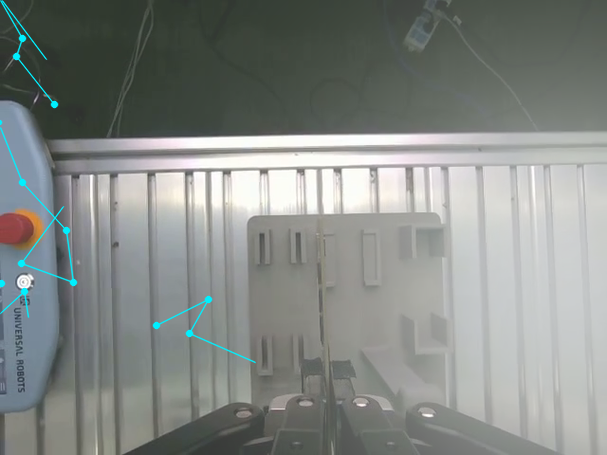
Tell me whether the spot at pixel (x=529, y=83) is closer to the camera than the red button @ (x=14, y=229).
nope

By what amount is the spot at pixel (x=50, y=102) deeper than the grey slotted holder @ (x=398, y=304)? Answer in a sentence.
Subtracting the depth of the grey slotted holder @ (x=398, y=304) from that of the spot at pixel (x=50, y=102) gives 80.5 centimeters.

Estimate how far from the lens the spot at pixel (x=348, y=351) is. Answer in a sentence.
The distance from the camera to the spot at pixel (x=348, y=351) is 39.4 centimeters.

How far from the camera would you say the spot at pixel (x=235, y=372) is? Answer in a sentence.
The camera sees the spot at pixel (x=235, y=372) at a depth of 39.7 centimeters.

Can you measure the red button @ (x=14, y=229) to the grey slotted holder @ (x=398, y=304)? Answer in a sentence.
Going straight from the red button @ (x=14, y=229) to the grey slotted holder @ (x=398, y=304) covers 37.4 centimeters.

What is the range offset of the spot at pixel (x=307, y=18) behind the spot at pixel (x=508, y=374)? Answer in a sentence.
Along the optical axis, the spot at pixel (x=307, y=18) is offset behind the spot at pixel (x=508, y=374) by 84.4 centimeters.

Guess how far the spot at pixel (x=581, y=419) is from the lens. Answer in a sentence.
The estimated depth of the spot at pixel (x=581, y=419) from the camera is 41.2 centimeters.

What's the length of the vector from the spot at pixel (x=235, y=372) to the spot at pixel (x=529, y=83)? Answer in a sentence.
Measured in 3D, the distance from the spot at pixel (x=235, y=372) to the spot at pixel (x=529, y=83) is 140.7 centimeters.

